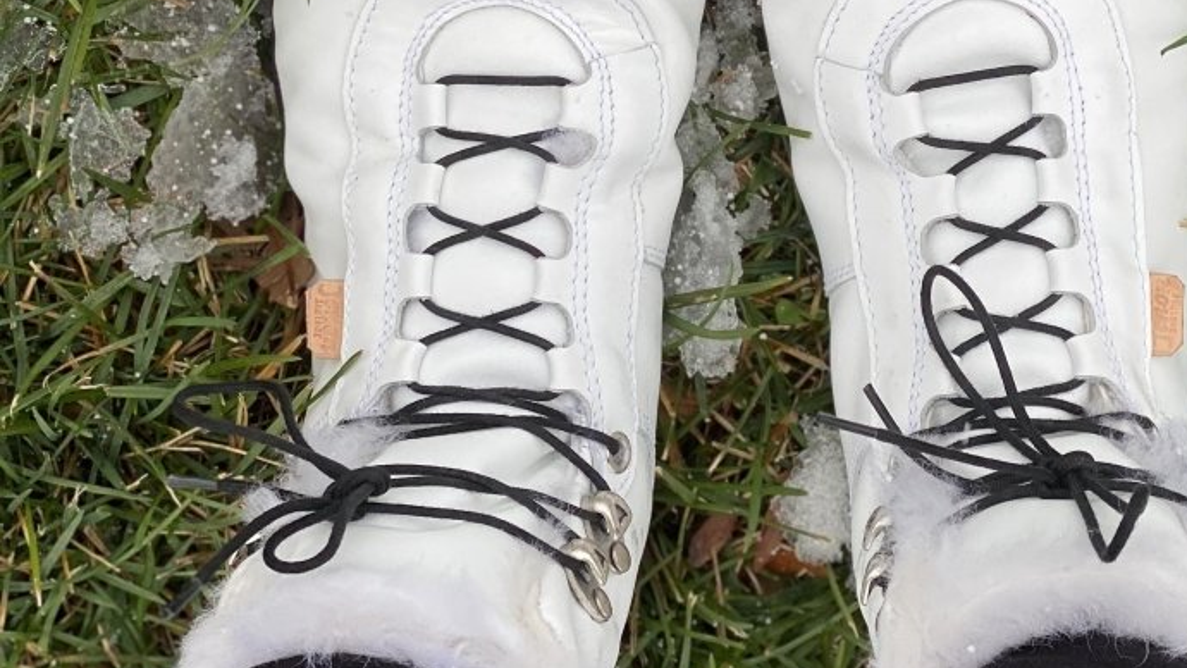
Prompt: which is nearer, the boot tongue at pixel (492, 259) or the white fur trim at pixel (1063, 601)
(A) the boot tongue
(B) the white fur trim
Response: (B)

